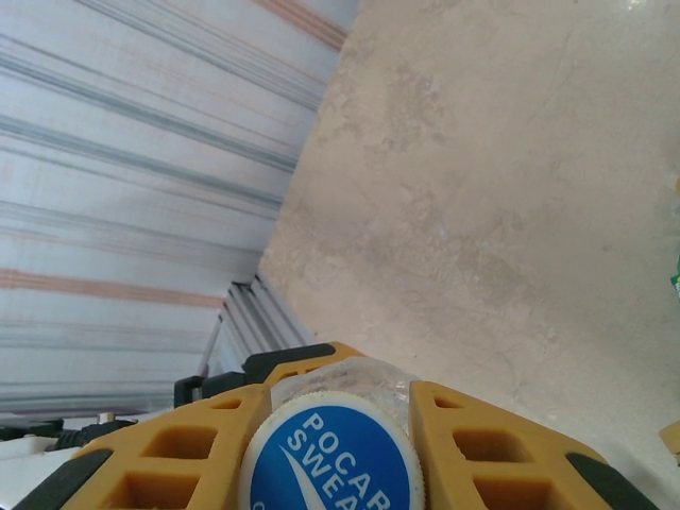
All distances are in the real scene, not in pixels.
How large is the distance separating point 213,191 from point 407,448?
69.3cm

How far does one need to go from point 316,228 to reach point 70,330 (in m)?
0.46

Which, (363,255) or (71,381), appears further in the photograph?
(71,381)

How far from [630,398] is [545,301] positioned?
8.6 centimetres

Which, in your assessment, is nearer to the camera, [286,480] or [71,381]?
[286,480]

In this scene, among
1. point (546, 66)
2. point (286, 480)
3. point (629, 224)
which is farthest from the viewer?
point (546, 66)

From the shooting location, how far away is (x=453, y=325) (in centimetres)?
39.8

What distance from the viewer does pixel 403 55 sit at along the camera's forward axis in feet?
1.71

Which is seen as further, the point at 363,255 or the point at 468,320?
the point at 363,255

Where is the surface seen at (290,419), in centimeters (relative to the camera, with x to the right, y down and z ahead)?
(-0.8, 2.8, 7.0)

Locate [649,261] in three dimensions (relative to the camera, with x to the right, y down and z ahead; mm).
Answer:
(212, 6, 282)

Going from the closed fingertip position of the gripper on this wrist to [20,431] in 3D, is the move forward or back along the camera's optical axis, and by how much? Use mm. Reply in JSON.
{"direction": "forward", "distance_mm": 136}

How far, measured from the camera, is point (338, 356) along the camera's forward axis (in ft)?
0.61

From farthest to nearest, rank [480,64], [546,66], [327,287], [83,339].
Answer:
[83,339], [327,287], [480,64], [546,66]

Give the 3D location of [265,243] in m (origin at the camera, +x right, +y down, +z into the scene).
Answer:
(-0.139, -0.016, 0.806)

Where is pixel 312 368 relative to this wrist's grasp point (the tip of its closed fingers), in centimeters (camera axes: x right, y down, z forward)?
(-1.1, 1.6, 8.7)

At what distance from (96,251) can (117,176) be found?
0.418 feet

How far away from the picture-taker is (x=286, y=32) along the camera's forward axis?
65.3 centimetres

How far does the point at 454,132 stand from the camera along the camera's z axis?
1.432 feet

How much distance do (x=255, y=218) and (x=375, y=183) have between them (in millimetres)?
319

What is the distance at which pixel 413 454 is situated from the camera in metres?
0.07

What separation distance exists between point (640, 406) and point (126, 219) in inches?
26.72

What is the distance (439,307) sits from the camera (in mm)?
414

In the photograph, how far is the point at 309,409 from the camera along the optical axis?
7.1cm

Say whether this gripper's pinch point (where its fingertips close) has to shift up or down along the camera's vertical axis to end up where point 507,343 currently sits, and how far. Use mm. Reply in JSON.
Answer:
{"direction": "down", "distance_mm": 43}

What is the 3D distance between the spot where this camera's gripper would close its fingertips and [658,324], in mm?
276

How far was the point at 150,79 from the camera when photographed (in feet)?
1.94
